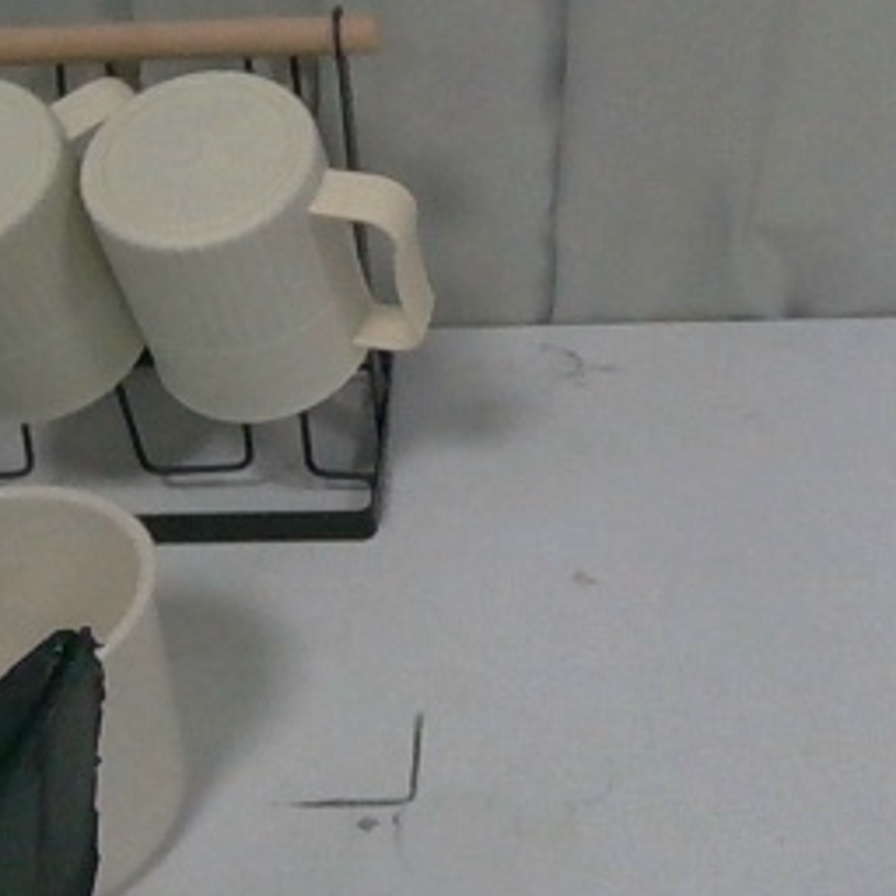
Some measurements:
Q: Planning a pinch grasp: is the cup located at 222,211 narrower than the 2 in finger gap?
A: nope
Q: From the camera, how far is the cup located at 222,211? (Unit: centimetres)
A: approximately 42.1 cm
